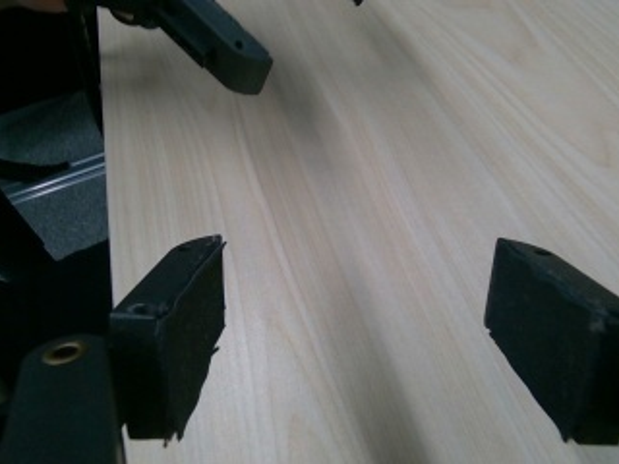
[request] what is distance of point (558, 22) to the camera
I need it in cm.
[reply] 24.2
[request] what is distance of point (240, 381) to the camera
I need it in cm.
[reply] 17.0
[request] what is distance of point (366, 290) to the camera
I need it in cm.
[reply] 18.0
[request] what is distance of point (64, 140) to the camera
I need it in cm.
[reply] 122.8
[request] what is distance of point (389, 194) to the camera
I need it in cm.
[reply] 20.3
